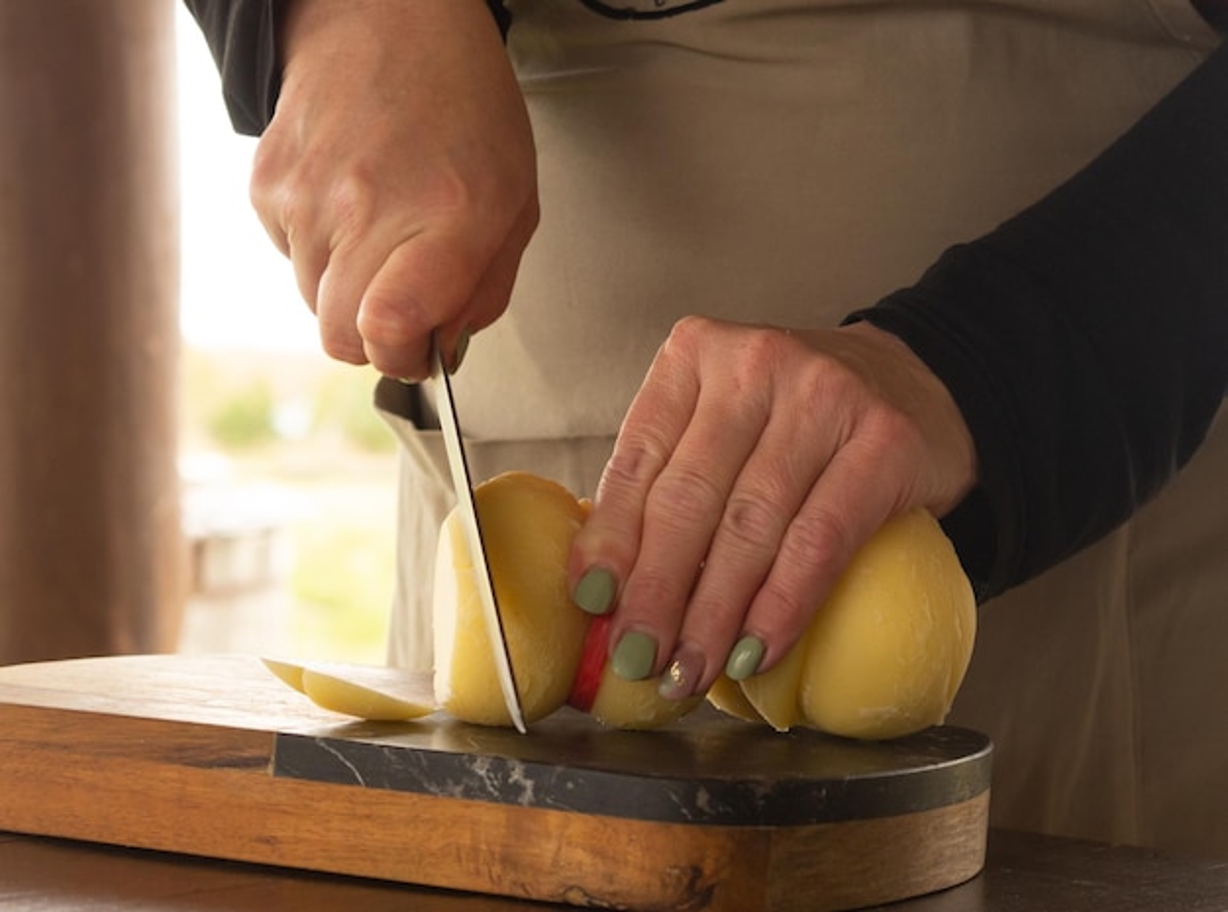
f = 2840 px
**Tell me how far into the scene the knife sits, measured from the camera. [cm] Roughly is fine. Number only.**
87

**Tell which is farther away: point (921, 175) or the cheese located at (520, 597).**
point (921, 175)

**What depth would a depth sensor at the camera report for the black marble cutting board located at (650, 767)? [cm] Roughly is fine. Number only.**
82

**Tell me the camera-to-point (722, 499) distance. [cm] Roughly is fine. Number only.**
89

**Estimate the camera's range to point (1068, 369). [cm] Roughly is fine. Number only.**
96

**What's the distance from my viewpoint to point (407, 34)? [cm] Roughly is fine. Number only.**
97

